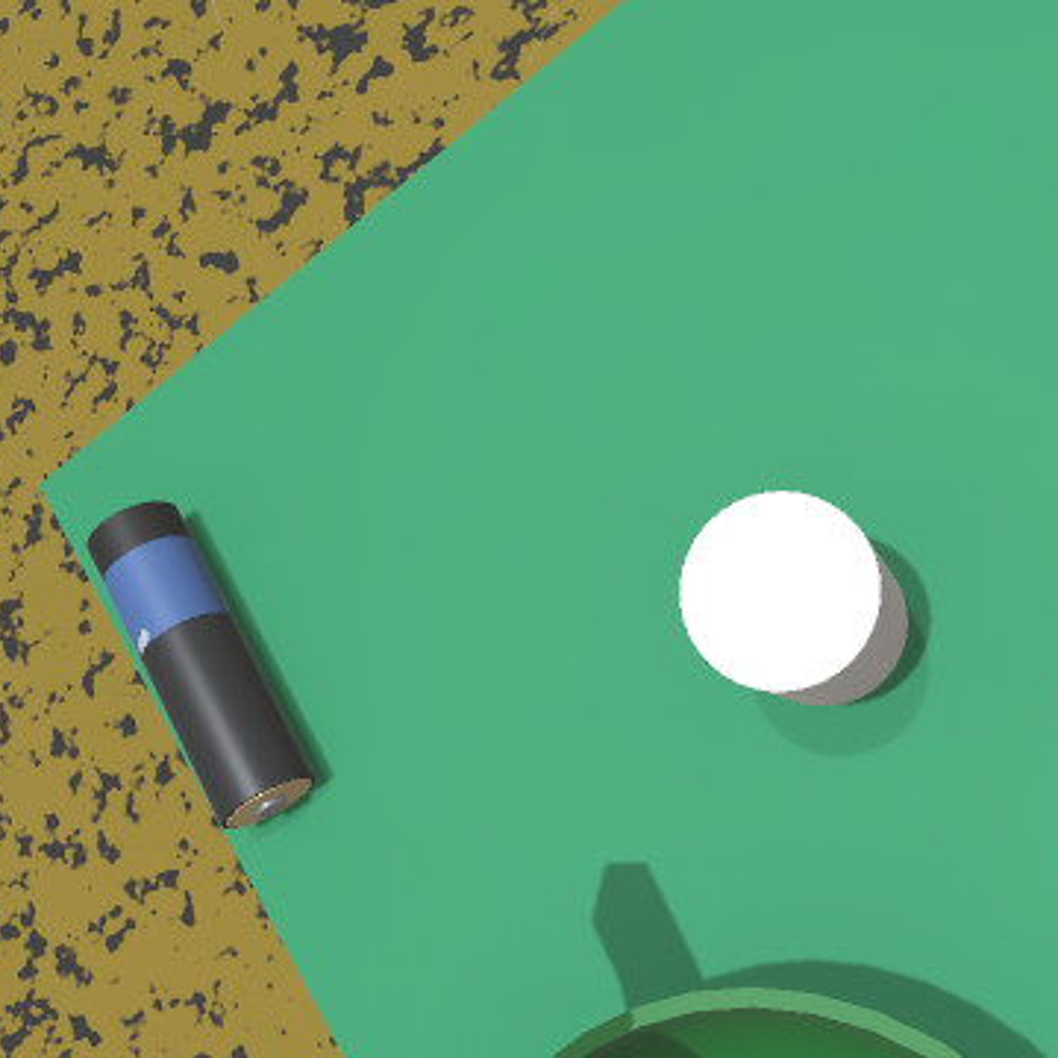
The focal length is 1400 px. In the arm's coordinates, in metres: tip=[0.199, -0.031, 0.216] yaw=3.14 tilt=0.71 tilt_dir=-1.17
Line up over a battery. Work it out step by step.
Battery: pixel (198, 665)
Spot straight below the gripper: (826, 881)
Gap right in the picture ≈ -0.123 m
Gap up in the picture ≈ 0.044 m
Picture right, in the arm's axes = (cos(yaw), sin(yaw)) = (cos(3.14), sin(3.14)) = (-1.000, 0.002)
Picture up, in the arm's axes = (-sin(yaw), cos(yaw)) = (-0.002, -1.000)
Move = gap right · picture right + gap up · picture up = -0.123 · (-1.000, 0.002) + 0.044 · (-0.002, -1.000) = (0.123, -0.044) m
New position = tip + move = (0.199, -0.031) + (0.123, -0.044) = (0.322, -0.075) m
Length of the move = √(0.123² + (-0.044)²) = 0.131 m
Lined up to begin with (within 0.02 m)? 0.131 ≥ 0.02, so no
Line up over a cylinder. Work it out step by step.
Cylinder: pixel (792, 601)
Spot straight below the gripper: (826, 881)
Gap right in the picture ≈ 0.004 m
Gap up in the picture ≈ 0.047 m
Picture right, in the arm's axes = (cos(yaw), sin(yaw)) = (cos(3.14), sin(3.14)) = (-1.000, 0.002)
Picture up, in the arm's axes = (-sin(yaw), cos(yaw)) = (-0.002, -1.000)
Move = gap right · picture right + gap up · picture up = 0.004 · (-1.000, 0.002) + 0.047 · (-0.002, -1.000) = (-0.004, -0.047) m
New position = tip + move = (0.199, -0.031) + (-0.004, -0.047) = (0.195, -0.078) m
Length of the move = √((-0.004)² + (-0.047)²) = 0.047 m
Lined up to begin with (within 0.02 m)? 0.047 ≥ 0.02, so no
